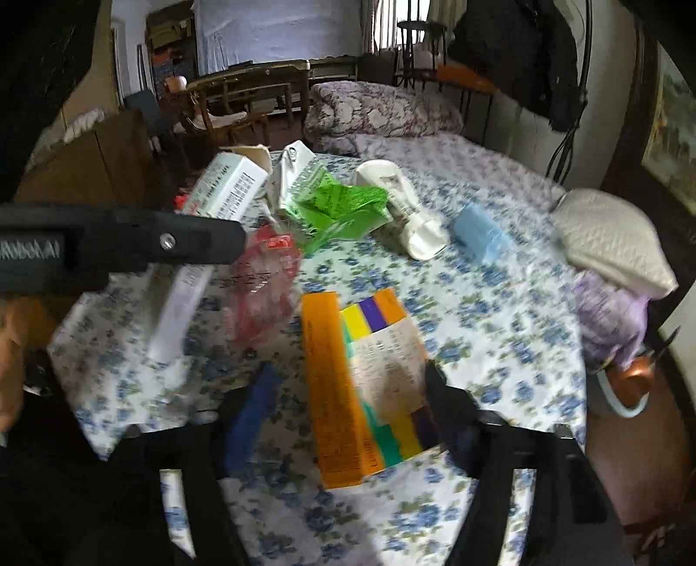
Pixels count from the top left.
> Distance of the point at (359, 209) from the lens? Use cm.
18.1 cm.
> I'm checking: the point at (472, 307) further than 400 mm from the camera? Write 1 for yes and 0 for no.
0
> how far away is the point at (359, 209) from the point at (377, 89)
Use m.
1.447 m.
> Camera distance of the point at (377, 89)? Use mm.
1140 mm.
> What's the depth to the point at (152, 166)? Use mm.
1020 mm.
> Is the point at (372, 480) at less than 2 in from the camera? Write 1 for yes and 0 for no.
0
